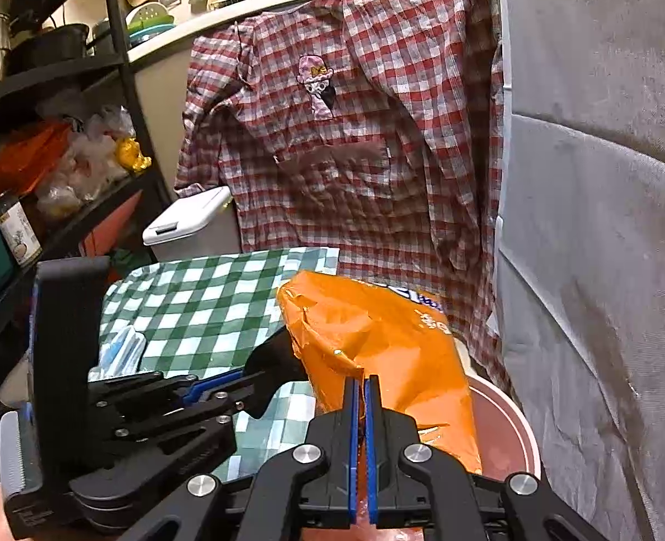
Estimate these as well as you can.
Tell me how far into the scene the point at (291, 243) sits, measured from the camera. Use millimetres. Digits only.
958

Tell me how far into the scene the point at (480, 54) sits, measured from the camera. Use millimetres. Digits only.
374

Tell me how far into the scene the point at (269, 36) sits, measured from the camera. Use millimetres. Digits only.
635

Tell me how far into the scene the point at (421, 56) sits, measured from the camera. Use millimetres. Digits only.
421

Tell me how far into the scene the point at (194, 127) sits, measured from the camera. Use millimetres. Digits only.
753

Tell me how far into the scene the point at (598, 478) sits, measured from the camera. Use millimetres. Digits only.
174

